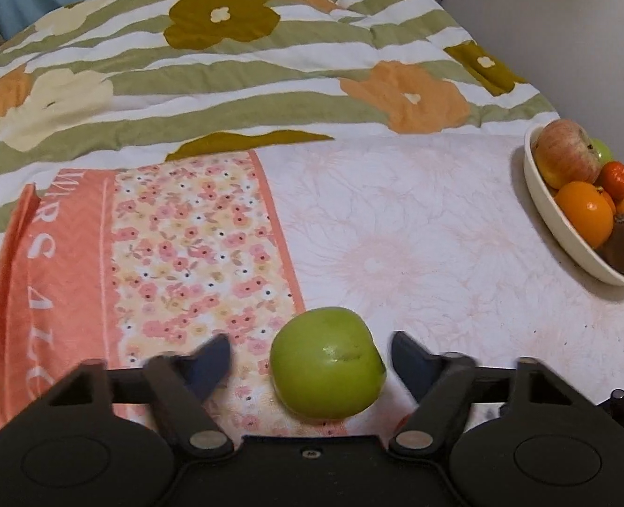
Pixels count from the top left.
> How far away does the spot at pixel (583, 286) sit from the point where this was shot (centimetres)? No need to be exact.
Approximately 24 centimetres.
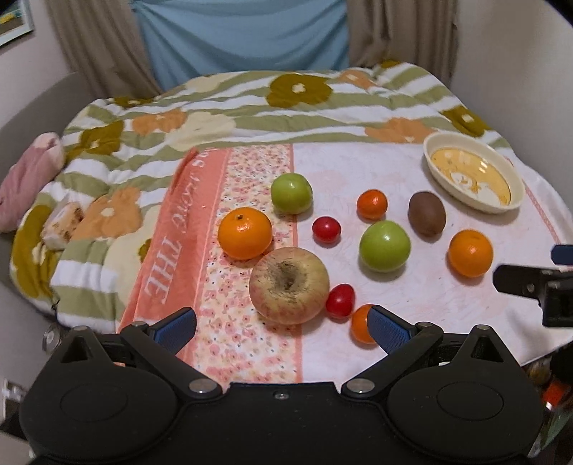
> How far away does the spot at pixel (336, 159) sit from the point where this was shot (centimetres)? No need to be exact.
Approximately 41 centimetres.
